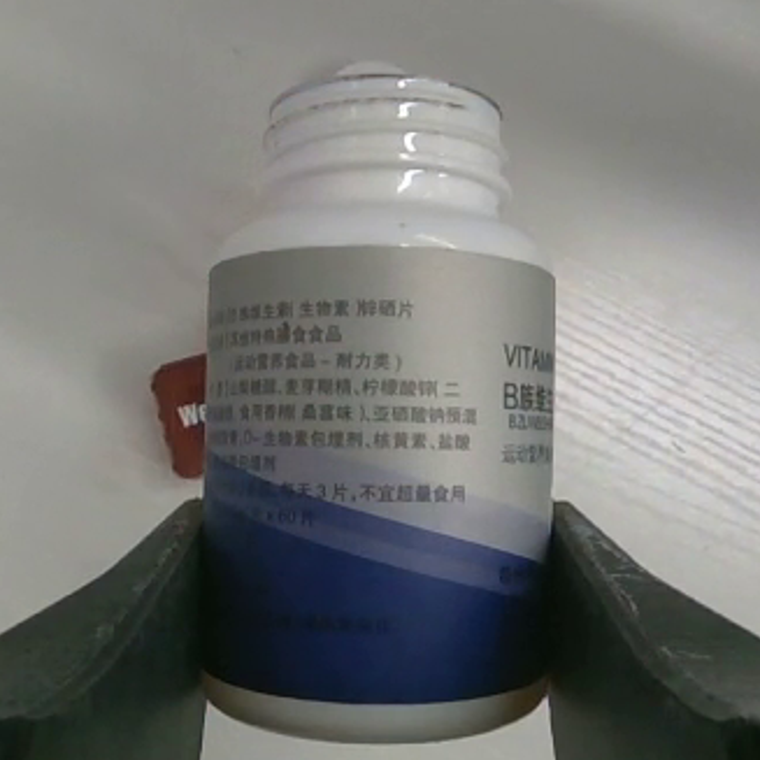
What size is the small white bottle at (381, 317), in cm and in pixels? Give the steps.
Actual size: about 8.7 cm
Edges: (371, 742), (387, 66)
Size in pixels = sqrt((387 - 371)^2 + (742 - 66)^2) = 676 px
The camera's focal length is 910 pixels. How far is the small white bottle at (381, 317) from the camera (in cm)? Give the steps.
Distance = focal length * actual size / size in pixels = 910 * 8.7 / 676 = 11.7 cm
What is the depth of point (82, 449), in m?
0.32
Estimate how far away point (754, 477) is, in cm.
32.7
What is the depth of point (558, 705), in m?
0.13
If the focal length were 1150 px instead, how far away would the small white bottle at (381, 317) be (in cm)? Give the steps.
Distance = focal length * actual size / size in pixels = 1150 * 8.7 / 676 = 14.8 cm
